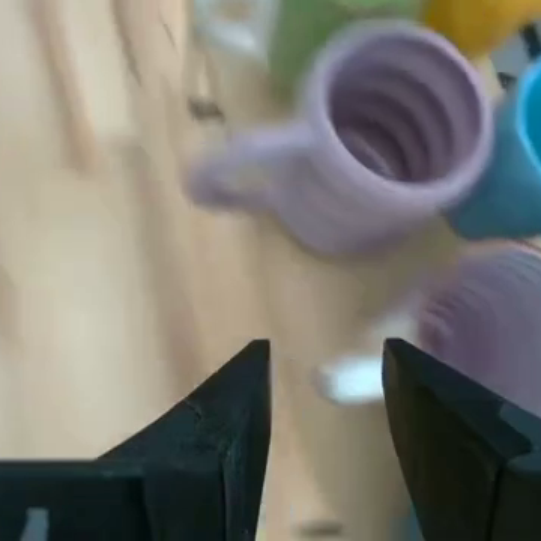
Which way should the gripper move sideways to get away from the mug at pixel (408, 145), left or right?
left
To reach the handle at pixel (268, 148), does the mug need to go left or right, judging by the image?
left
